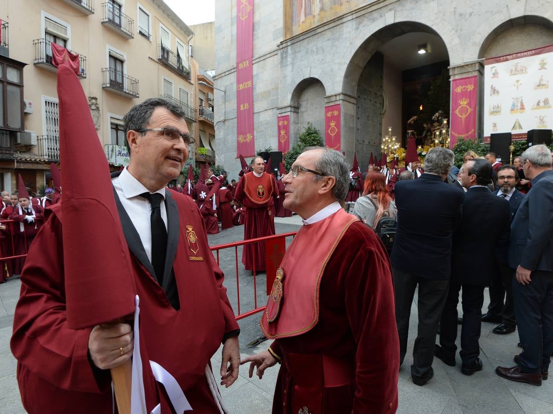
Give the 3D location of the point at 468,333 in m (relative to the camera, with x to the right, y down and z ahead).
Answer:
(1.82, 1.19, 3.06)

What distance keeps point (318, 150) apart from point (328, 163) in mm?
104

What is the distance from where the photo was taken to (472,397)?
270 centimetres

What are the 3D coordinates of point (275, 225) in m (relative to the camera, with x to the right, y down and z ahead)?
(-0.02, 0.60, 10.63)

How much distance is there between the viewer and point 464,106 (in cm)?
1231

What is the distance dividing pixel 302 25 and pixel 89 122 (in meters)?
19.7

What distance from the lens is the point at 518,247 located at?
10.2ft

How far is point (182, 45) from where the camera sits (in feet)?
96.5

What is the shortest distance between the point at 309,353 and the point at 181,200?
3.15 feet

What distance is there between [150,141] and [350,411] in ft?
4.83

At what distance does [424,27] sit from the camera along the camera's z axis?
1397 cm

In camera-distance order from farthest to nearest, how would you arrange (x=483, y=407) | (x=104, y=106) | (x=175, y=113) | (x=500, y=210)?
(x=104, y=106)
(x=500, y=210)
(x=483, y=407)
(x=175, y=113)

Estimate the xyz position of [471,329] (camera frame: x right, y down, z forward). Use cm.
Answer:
(184, 116, 307)

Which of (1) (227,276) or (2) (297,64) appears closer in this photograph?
(1) (227,276)

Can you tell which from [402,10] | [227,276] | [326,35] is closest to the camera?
[227,276]

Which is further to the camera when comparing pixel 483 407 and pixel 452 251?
pixel 452 251

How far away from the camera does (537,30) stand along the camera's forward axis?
11.3m

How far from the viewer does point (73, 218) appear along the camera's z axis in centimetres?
72

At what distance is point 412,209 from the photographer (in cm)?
287

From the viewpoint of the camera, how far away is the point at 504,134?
9143mm

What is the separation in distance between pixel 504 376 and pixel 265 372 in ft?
7.22

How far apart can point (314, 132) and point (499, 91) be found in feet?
27.3

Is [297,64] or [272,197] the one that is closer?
[272,197]
